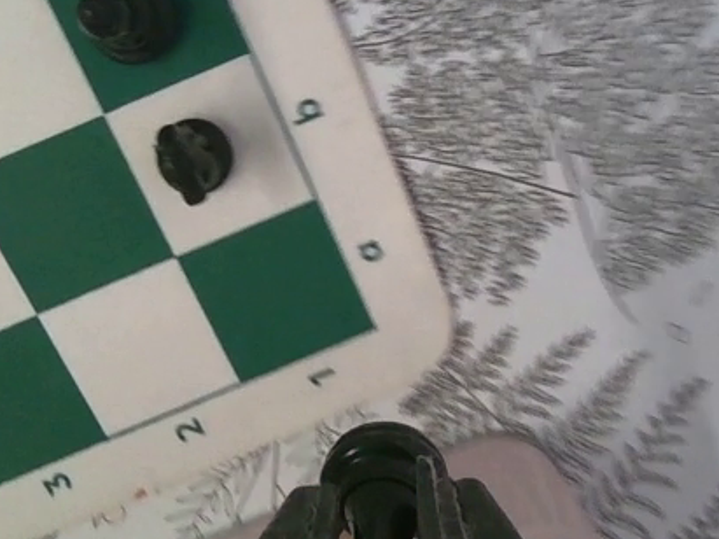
Before I do anything, I need to know how wide the vacant corner square at (275, 289) is. Roughly is fine. Don't use digits.
Answer:
Four centimetres.
Report the depth value at the patterned tablecloth at (681, 181). Roughly is fine. Don't use digits.
Answer:
Nineteen centimetres.
Tell me how far into the scene the board at (69, 205) sits, measured from the camera. Roughly is fine. Don't use digits.
Answer:
Eighteen centimetres.
Compute the depth of the vacant corner square at (275, 289) in camera coordinates. Roughly is fine. Don't use digits.
Answer:
Nineteen centimetres.
